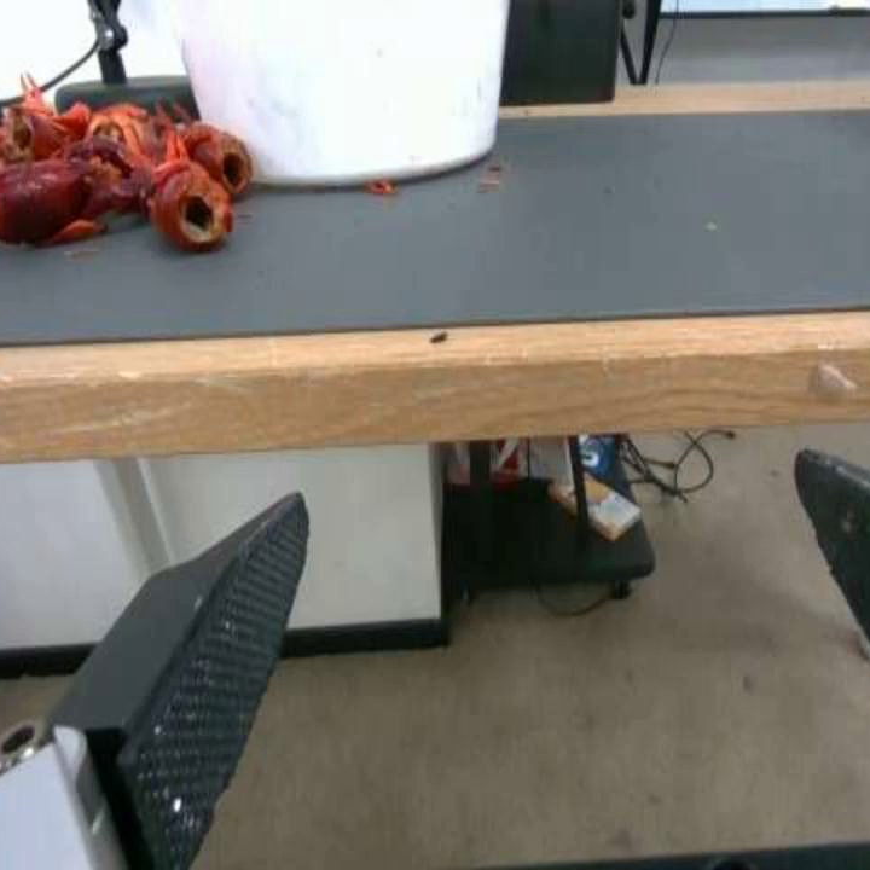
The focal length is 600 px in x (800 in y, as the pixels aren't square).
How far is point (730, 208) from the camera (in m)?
0.293
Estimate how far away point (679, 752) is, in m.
0.969
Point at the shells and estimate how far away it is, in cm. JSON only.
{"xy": [77, 181], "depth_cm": 27.0}
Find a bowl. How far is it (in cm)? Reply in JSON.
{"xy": [343, 86], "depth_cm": 30.9}
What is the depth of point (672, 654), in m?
1.112
